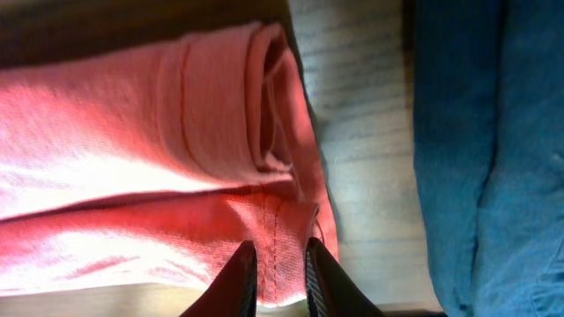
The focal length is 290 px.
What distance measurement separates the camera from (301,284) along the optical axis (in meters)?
0.090

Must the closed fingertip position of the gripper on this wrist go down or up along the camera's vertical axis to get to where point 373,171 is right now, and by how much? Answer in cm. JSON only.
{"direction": "up", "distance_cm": 2.9}

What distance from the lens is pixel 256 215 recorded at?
95 mm

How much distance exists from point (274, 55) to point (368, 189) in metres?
0.081

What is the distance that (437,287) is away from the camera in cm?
13.6

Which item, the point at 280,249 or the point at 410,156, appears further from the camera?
the point at 410,156

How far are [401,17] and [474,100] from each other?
0.096ft

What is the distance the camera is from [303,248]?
8.8 cm

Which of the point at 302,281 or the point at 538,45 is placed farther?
the point at 302,281

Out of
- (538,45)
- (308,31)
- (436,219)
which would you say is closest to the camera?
(538,45)

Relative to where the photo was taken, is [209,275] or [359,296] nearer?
[359,296]

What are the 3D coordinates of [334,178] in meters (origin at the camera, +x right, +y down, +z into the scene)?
(0.023, 0.009, 0.120)

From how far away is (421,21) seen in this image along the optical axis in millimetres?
58

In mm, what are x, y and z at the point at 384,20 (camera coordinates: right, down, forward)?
(27, -36, 74)

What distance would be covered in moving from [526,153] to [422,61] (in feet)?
0.108

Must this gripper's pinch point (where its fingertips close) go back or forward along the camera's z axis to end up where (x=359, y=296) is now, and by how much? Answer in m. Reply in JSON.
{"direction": "back", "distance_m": 0.035}

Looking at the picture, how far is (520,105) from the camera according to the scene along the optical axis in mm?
57

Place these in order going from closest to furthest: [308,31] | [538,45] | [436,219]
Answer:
[538,45]
[308,31]
[436,219]

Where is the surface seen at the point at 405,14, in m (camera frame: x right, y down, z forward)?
(0.033, -0.037, 0.073)

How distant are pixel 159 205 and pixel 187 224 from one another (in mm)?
15

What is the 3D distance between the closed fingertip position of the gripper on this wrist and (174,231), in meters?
0.042

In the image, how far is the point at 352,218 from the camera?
14.2 cm

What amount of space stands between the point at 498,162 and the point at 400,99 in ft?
0.109

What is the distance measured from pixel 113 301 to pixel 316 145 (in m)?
0.225

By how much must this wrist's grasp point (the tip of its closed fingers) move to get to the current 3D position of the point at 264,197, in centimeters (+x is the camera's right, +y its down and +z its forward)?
(-0.5, -2.1, 0.2)

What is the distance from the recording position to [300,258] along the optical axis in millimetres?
88

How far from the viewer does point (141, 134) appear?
0.193ft
